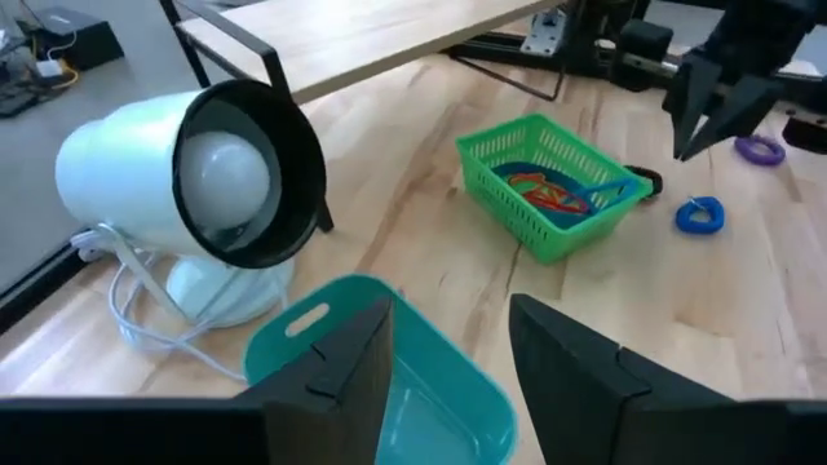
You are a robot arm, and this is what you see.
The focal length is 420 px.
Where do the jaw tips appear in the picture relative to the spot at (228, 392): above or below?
above
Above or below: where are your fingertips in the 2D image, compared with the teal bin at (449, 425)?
above
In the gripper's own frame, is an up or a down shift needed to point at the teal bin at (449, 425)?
down
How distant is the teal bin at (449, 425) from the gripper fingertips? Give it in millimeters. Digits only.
195
